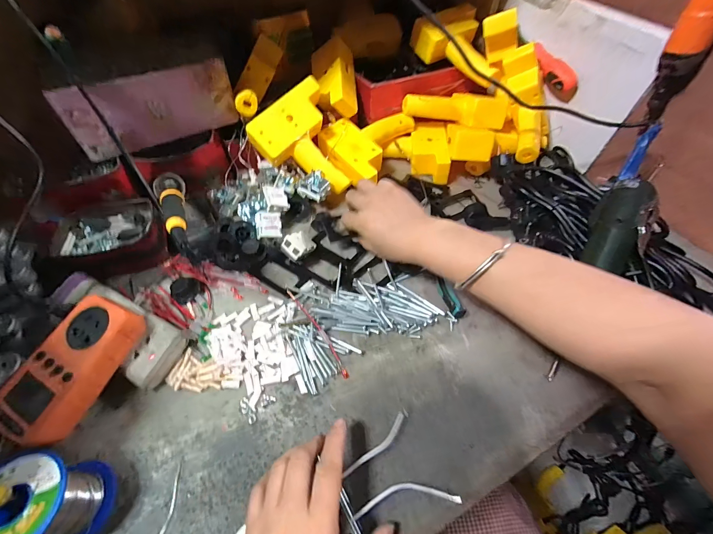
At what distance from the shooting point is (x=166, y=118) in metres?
0.42

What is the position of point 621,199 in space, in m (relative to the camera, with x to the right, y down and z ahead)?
(0.309, -0.079, 0.361)

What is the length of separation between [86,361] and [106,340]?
22mm

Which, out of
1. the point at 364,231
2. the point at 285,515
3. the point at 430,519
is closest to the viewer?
the point at 285,515

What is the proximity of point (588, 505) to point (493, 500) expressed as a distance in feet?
2.85

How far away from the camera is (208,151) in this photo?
18.18 inches

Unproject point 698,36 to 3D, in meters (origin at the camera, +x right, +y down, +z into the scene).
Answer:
(0.380, -0.256, 0.344)

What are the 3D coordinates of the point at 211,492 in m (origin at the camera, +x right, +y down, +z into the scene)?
(-0.126, 0.196, 0.269)

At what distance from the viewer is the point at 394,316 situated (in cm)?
36.2

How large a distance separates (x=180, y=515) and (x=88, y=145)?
0.44 m

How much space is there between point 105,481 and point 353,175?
17.52 inches

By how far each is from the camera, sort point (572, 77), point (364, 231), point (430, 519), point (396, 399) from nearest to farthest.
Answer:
1. point (430, 519)
2. point (396, 399)
3. point (364, 231)
4. point (572, 77)

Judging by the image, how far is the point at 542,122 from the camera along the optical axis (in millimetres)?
482

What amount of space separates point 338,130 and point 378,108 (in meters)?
0.08

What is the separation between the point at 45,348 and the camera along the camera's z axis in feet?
0.94

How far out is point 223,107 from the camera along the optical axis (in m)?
0.46

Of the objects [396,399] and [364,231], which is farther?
[364,231]

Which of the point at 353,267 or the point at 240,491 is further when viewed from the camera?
the point at 353,267

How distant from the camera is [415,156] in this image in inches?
20.36

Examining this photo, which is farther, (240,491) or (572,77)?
(572,77)

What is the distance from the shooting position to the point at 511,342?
1.150ft

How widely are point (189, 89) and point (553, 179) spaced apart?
1.710 ft

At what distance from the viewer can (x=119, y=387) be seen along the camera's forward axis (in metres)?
0.32
